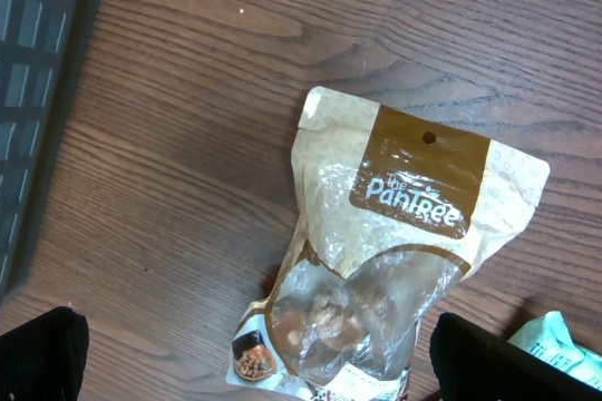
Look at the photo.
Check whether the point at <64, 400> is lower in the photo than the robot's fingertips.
Yes.
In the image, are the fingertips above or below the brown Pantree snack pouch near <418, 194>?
Below.
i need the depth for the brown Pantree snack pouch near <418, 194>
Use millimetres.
212 millimeters.
